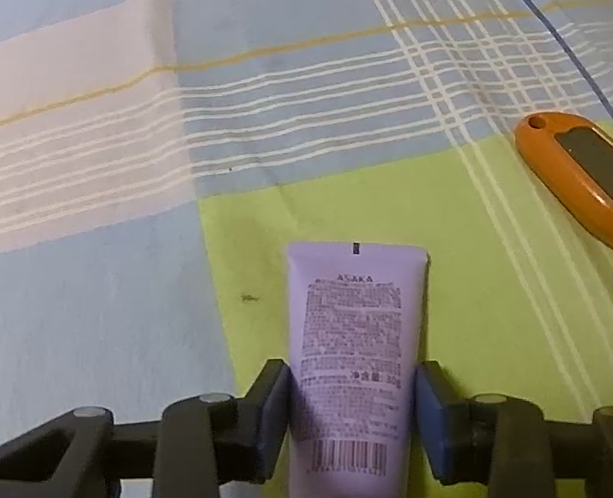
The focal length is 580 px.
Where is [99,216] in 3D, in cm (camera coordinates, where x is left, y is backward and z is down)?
(8.0, -21.2, -1.2)

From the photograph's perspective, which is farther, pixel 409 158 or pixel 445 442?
pixel 409 158

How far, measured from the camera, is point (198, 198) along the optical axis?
21.1 centimetres

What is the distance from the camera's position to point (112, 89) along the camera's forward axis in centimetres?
24.6

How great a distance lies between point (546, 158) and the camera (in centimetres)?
19.1

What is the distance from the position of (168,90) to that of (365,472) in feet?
0.59

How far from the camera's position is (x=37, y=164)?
0.753 feet

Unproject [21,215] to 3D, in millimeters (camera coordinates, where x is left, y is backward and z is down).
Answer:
(118, -217, -13)

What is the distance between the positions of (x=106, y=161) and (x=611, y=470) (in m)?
0.21

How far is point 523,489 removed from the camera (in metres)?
0.07

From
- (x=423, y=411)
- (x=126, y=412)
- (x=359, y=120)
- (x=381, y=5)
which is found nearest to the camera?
(x=423, y=411)

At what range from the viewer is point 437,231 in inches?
7.74

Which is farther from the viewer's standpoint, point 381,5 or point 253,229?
point 381,5

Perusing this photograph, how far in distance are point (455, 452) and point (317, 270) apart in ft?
0.25

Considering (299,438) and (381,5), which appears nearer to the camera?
(299,438)

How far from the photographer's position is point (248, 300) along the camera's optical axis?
189 mm

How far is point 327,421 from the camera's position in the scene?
0.14 meters

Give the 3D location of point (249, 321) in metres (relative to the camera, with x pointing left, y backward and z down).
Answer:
(0.019, -0.185, 0.023)

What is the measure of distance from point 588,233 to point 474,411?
0.11 m

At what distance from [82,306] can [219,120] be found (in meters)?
0.09

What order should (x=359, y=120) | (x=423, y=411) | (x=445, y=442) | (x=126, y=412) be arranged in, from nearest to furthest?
(x=445, y=442) → (x=423, y=411) → (x=126, y=412) → (x=359, y=120)

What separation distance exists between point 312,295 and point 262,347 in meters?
0.03

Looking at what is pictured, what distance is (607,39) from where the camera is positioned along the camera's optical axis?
0.24m
